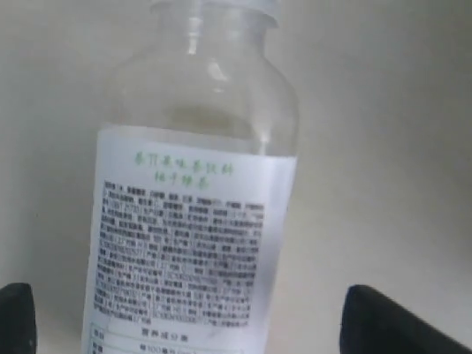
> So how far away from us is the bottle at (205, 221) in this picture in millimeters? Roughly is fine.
112
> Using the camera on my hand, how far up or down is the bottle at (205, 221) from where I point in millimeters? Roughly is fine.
up: 27
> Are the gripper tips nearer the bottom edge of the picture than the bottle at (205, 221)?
yes
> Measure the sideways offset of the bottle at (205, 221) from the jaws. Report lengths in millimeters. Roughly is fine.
right: 5
